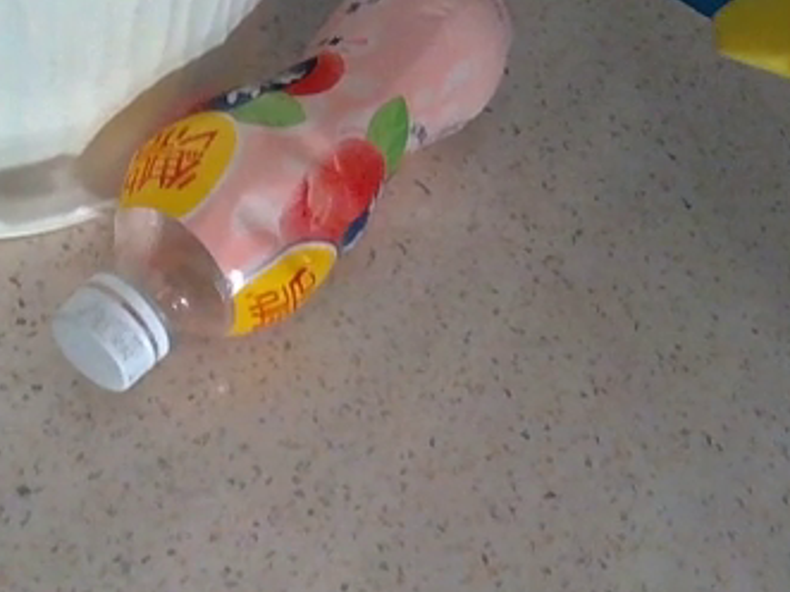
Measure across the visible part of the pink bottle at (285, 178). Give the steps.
True span ~ 6.1 cm
Edges: (223, 95), (341, 252)
Span in the image = sqrt((341 - 223)**2 + (252 - 95)**2) = 196 px
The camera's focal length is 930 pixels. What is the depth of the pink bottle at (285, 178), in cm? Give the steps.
Depth = focal length * true span / span in the image = 930 * 6.1 / 196 = 28.9 cm
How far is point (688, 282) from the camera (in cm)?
37.5
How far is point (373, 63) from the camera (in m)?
0.306
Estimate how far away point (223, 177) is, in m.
0.265
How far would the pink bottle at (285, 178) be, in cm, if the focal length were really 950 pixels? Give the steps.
Depth = focal length * true span / span in the image = 950 * 6.1 / 196 = 29.6 cm
